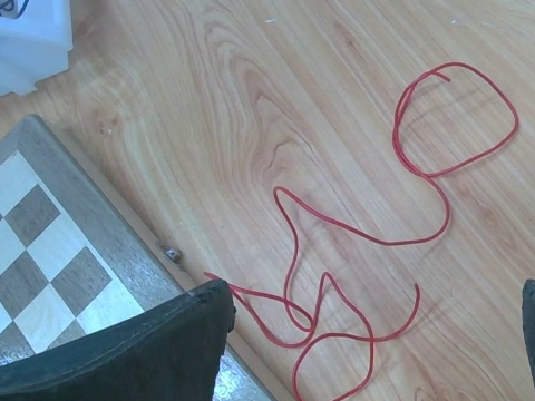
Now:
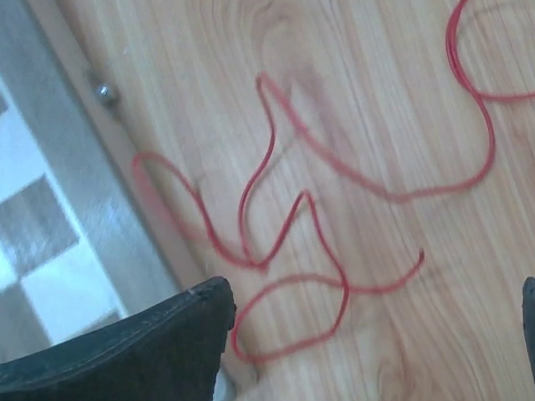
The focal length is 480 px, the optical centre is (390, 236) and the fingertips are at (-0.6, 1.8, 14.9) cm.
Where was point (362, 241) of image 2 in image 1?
[375, 302]
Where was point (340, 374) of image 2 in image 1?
out of view
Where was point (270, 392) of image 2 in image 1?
out of view
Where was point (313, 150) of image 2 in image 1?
[323, 248]
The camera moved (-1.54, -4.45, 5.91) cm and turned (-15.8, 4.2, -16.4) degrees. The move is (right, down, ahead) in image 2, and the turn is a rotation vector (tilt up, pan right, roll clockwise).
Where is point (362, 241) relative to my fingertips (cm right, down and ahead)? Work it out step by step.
Match in image 1: (375, 302)
Lens distortion: small
Without the rotation = (375, 302) rotated by (15.8, -4.2, 16.4) degrees = (341, 158)
Shift in y = 158 - 241 = -83 px
Pixels from centre = 158 - 236 = -78 px
Depth = (focal length · move down - pixels from centre · move ahead) / shift = (480 · (-4.45) - (-78) · 5.91) / (-83) = (-2136 - (-460.98)) / (-83) = -1675.02 / (-83) = 20.2 cm
Right of the camera = (x - centre x) · depth / focal length = (362 - 390) · 20.2 / 480 = -1.2 cm
Down from the camera = (y - centre y) · depth / focal length = (241 - 236) · 20.2 / 480 = 0.2 cm
From the fingertips = (right, down, depth) - fingertips = (-1.2, 0.2, 20.2) - (-0.6, 1.8, 14.9) = (-0.6, -1.6, 5.3) cm
If I closed now, would that point be between the fingertips? no
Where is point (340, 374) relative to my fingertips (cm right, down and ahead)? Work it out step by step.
Match in image 1: out of view, so can't triangulate
Depth by eye ≈ 20.0 cm
Right of the camera = (x - centre x) · depth / focal length = (340 - 390) · 20.0 / 480 = -2.1 cm
Down from the camera = (y - centre y) · depth / focal length = (374 - 236) · 20.0 / 480 = 5.8 cm
From the fingertips = (right, down, depth) - fingertips = (-2.1, 5.8, 20.0) - (-0.6, 1.8, 14.9) = (-1.5, 4.0, 5.1) cm
If I closed now, would that point be between the fingertips? no
